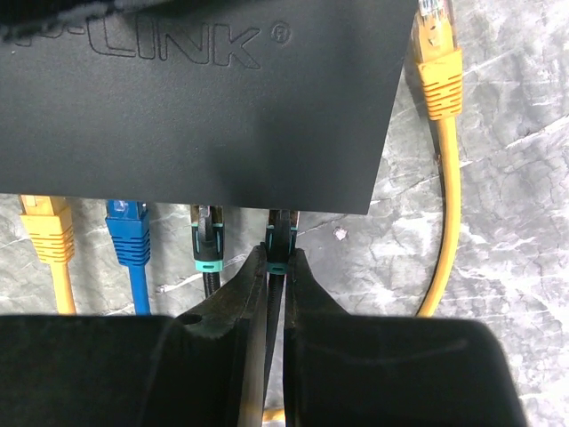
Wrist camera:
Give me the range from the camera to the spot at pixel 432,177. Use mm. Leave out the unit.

145

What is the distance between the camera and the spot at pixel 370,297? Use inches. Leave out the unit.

6.9

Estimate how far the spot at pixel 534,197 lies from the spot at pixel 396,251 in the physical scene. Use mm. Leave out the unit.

65

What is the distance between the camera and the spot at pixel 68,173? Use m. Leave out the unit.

0.107

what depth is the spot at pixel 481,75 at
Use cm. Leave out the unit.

12.6

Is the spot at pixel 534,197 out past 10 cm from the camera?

yes

